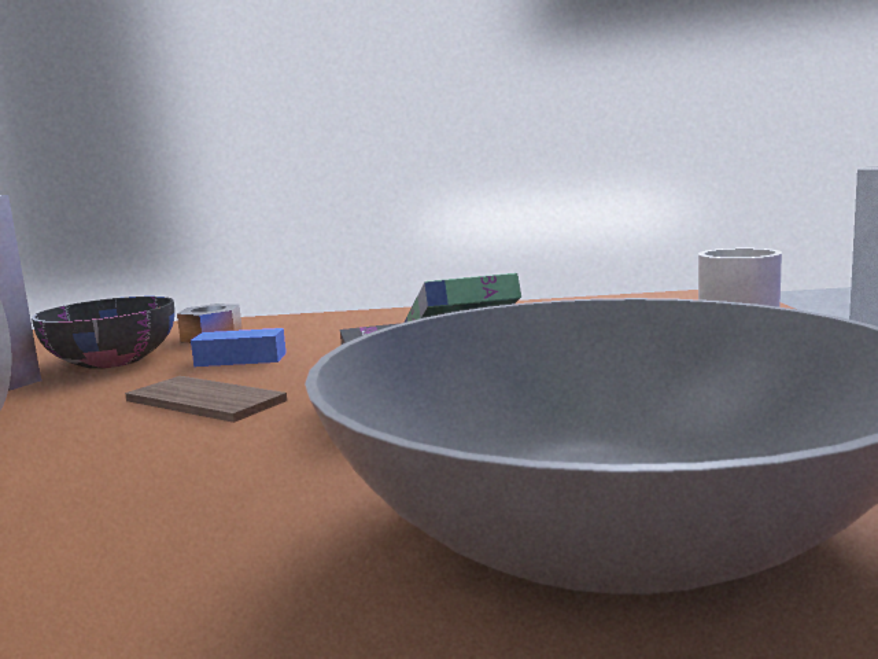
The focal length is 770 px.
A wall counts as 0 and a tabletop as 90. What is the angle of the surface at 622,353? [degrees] Roughly 30 degrees.
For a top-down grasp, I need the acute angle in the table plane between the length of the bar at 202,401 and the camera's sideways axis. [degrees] Roughly 34 degrees.
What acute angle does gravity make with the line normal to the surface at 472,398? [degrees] Roughly 52 degrees.
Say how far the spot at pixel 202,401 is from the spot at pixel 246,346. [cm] Roughly 8.9 cm.
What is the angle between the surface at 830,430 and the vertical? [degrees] Roughly 38 degrees.
